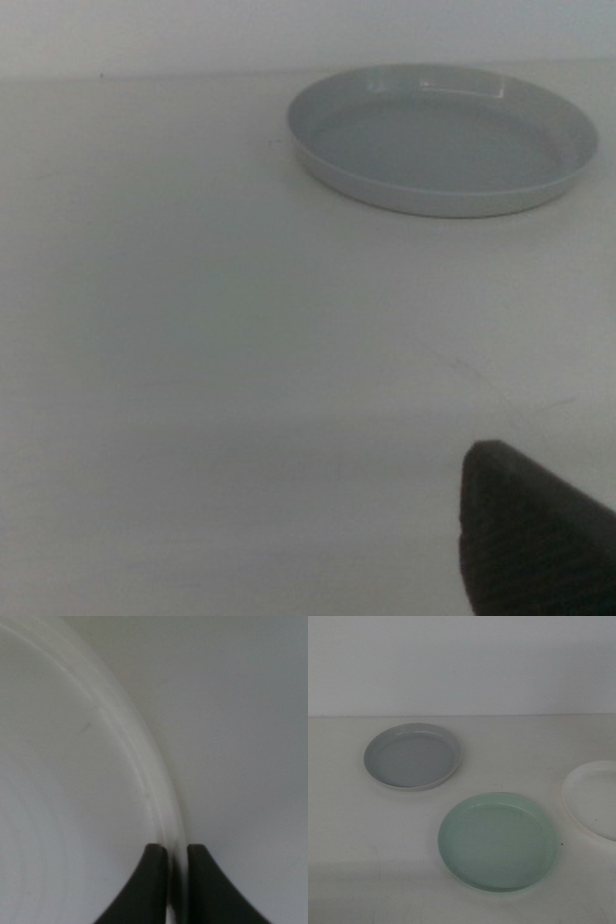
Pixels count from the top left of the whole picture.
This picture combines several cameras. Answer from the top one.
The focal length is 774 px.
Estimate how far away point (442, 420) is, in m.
0.305
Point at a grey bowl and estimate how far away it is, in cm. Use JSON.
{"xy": [442, 139], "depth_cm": 50.0}
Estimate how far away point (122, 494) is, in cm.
27.9
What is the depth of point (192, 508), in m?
0.273
